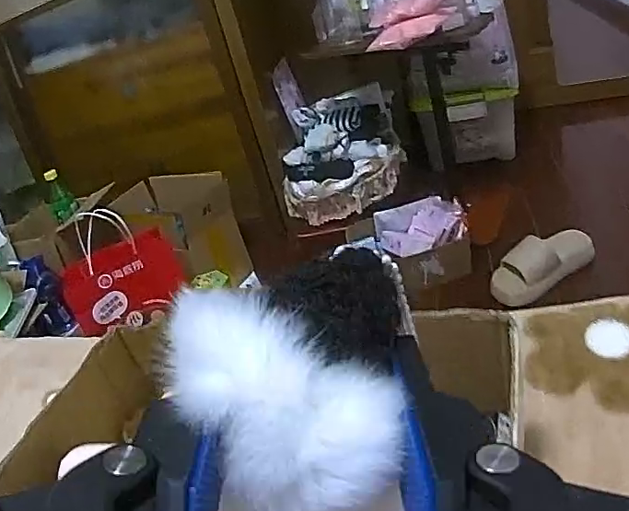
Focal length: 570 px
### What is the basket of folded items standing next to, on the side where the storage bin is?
A dark table leg

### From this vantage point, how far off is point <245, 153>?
141.7 cm.

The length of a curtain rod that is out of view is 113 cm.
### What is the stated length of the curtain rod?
The stated length of the curtain rod is 113 cm.

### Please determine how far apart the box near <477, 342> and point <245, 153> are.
121.2 cm.

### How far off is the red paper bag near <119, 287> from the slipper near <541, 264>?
80.3 cm.

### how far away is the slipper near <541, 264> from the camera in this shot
103.2 cm.

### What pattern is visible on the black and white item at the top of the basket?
The item bears a pattern of black and white stripes.

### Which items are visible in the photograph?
The photograph shows cardboard boxes, a shopping bag, a green bottle, a slipper, a basket of folded items, a plastic storage bin and fluffy white and black items near the gripper.

